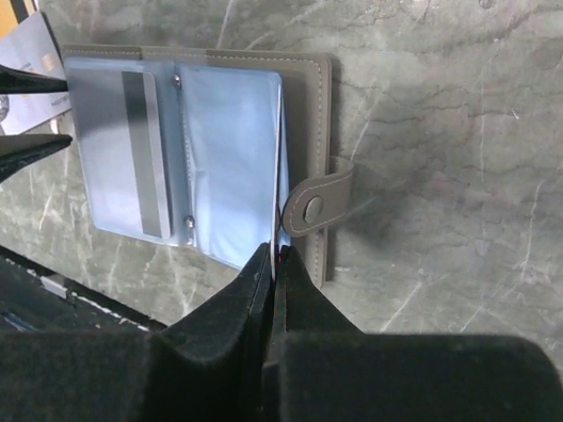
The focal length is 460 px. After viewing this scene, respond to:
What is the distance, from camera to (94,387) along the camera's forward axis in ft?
0.103

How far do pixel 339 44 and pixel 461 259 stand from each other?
95 millimetres

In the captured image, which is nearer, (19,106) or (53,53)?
(53,53)

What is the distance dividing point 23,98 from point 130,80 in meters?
0.114

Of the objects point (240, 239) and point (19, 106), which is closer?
point (240, 239)

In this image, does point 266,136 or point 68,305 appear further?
point 68,305

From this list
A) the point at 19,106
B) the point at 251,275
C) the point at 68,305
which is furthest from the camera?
the point at 68,305

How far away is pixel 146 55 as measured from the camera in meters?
0.222

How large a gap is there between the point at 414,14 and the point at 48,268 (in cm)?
31.7

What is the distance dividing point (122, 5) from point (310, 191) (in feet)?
0.464

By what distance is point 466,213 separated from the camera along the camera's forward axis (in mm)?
171

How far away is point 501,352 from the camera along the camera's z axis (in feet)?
0.105

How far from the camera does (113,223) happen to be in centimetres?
26.1

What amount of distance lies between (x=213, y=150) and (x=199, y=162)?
13 mm

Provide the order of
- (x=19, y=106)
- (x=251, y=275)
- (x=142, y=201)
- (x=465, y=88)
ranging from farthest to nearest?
(x=19, y=106), (x=142, y=201), (x=465, y=88), (x=251, y=275)

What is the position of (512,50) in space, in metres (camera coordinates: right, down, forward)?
(0.075, -0.052, 0.145)

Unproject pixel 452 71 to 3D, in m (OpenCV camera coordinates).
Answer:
(0.059, -0.048, 0.156)

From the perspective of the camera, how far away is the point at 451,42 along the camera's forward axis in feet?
0.502

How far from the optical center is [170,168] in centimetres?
22.9

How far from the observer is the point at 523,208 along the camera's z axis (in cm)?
16.0

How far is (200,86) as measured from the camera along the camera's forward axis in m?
0.201

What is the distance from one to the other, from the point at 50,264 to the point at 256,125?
0.774 feet

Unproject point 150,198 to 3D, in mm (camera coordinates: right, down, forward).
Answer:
(-67, -6, 240)
